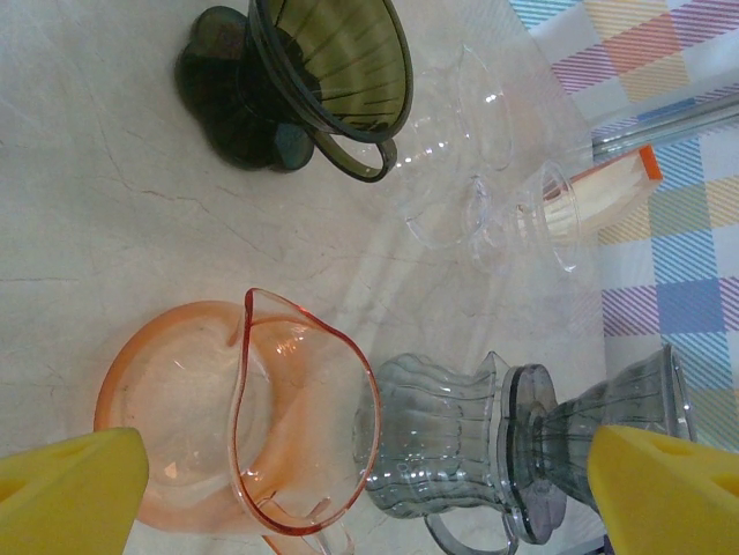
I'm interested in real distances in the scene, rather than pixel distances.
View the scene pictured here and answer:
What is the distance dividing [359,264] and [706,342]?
2.236 ft

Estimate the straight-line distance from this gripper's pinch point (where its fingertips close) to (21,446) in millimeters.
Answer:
154

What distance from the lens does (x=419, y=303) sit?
0.376m

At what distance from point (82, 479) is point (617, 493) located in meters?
0.094

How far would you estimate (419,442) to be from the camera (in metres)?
0.267

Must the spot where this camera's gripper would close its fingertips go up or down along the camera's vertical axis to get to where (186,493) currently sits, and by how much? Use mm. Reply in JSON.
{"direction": "down", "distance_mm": 67}

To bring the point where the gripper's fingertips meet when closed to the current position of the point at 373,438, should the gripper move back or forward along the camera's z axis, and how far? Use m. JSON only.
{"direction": "forward", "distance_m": 0.097}

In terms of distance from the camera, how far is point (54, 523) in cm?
6.7

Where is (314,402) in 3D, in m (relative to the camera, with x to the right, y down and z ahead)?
(-0.028, 0.072, 0.262)

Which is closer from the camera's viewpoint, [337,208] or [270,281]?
[270,281]

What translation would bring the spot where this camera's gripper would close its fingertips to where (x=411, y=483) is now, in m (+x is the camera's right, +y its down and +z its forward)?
(0.029, 0.087, 0.177)

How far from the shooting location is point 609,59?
71.2 cm

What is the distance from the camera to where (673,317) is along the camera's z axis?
754 millimetres

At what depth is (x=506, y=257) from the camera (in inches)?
20.22

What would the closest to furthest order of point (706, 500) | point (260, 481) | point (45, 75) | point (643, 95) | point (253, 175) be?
point (706, 500) → point (45, 75) → point (260, 481) → point (253, 175) → point (643, 95)

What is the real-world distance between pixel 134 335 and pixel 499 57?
55.5cm

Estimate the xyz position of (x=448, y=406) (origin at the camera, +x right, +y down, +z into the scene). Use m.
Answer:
(0.051, 0.076, 0.269)

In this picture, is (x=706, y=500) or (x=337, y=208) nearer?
(x=706, y=500)

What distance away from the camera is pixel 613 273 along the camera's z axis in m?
0.837

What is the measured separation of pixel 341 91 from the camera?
0.867 feet

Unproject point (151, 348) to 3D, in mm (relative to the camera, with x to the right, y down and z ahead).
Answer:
(-98, 32, 210)

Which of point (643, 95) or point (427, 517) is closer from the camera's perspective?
point (427, 517)

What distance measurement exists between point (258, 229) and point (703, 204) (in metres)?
0.829

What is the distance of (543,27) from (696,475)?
751mm

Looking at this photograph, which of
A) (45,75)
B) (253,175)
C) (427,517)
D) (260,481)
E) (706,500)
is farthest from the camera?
(427,517)

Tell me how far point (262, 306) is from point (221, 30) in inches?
6.71

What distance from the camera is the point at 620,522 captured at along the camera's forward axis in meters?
0.083
